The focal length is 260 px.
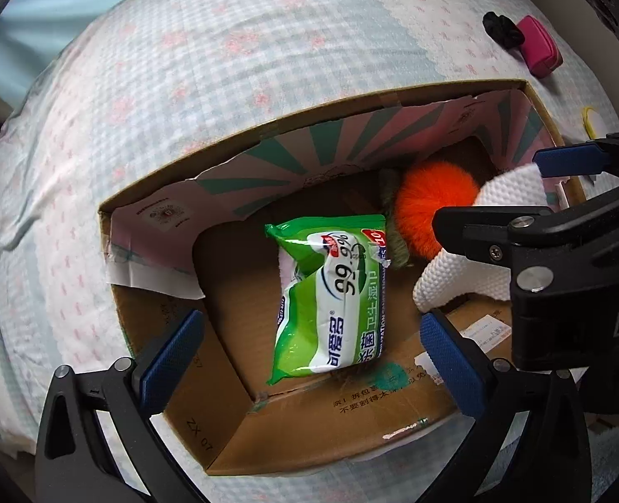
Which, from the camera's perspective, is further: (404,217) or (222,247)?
(222,247)

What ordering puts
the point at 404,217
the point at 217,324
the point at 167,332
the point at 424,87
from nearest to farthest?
the point at 167,332, the point at 424,87, the point at 404,217, the point at 217,324

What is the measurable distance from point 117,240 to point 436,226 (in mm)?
165

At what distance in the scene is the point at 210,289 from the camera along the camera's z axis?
203mm

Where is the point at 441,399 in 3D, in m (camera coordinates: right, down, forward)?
(0.071, 0.082, 0.110)

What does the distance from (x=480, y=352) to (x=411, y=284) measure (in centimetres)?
13.0

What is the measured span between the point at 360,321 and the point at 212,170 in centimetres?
10.7

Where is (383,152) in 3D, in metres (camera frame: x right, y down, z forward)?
(0.055, -0.072, 0.173)

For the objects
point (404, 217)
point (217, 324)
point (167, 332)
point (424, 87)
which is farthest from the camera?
point (217, 324)

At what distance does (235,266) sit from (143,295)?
3.38 inches

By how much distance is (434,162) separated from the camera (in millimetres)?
157

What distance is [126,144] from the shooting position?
0.217 metres

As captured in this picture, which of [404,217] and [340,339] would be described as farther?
[404,217]

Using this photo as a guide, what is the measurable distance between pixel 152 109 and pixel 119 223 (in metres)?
0.185

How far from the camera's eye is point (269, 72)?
21.5cm

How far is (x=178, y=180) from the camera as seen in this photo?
0.403ft

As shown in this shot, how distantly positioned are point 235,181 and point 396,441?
175mm

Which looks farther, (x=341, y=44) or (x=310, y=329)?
(x=341, y=44)

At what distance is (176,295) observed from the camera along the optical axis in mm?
156

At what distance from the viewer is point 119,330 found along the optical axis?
21.2 centimetres

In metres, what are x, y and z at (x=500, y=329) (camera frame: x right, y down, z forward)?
(0.128, 0.055, 0.132)

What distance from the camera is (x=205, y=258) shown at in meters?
0.203

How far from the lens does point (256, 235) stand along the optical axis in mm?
204
